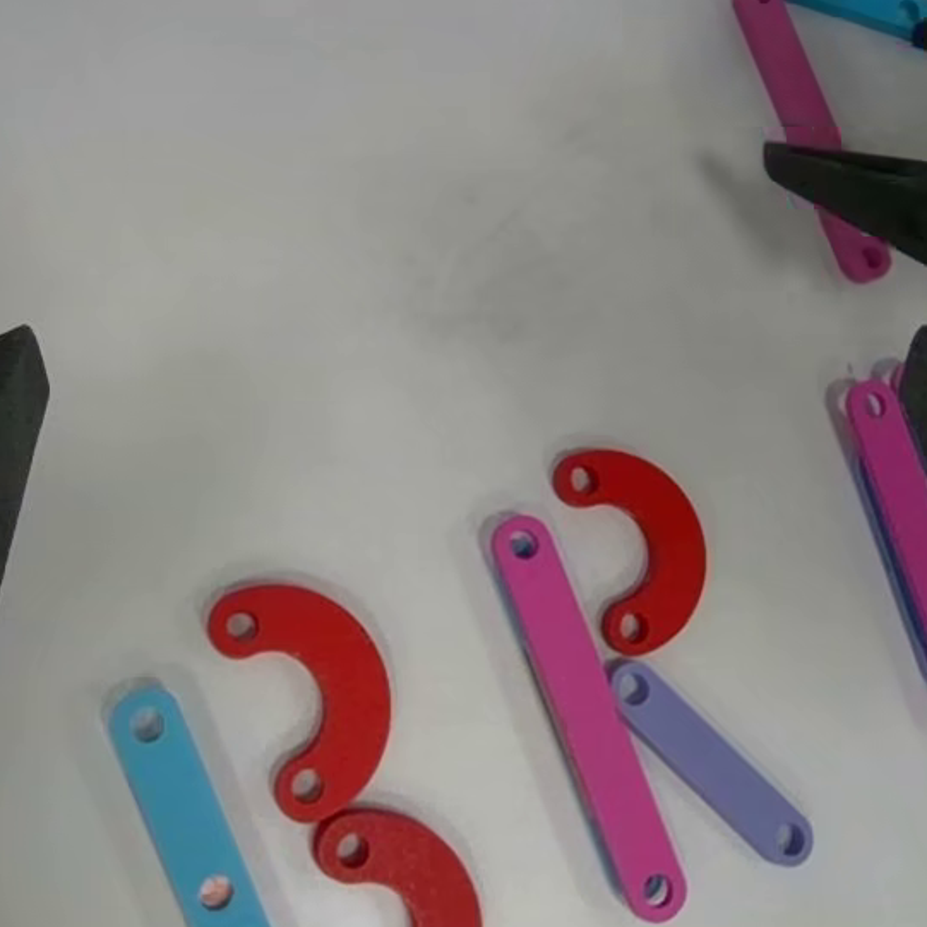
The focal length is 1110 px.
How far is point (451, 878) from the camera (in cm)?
32.7
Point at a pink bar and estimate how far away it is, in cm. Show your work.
Location: (559, 639)
Edge pixels: (511, 517), (664, 921)
Apparent span = √((664 - 511)² + (921 - 517)²) = 432 px
Actual span ≈ 13.1 cm
Depth = focal length · actual span / apparent span = 1110 · 13.1 / 432 = 33.7 cm
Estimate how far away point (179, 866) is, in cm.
30.6
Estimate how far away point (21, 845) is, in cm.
30.8
